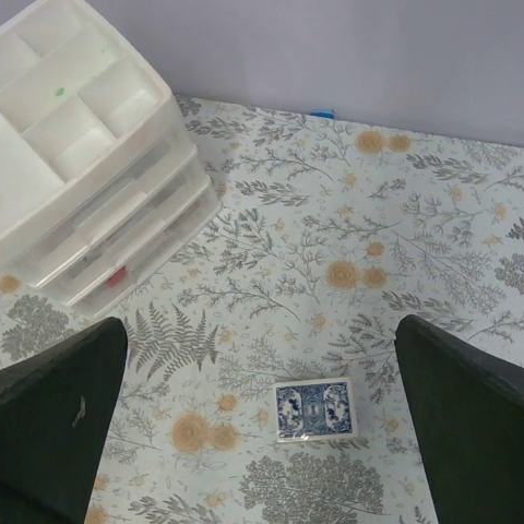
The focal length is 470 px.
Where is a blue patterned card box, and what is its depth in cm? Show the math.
Position in the image: (314, 408)
Edges: (276, 413), (353, 407)
Size in the image = sqrt((353 - 276)**2 + (413 - 407)**2) = 77 px
Real size ~ 8.5 cm
Depth = focal length * real size / size in the image = 470 * 8.5 / 77 = 51.9 cm
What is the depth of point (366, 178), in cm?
64.3
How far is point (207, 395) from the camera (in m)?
0.565
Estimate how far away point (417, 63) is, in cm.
56.6
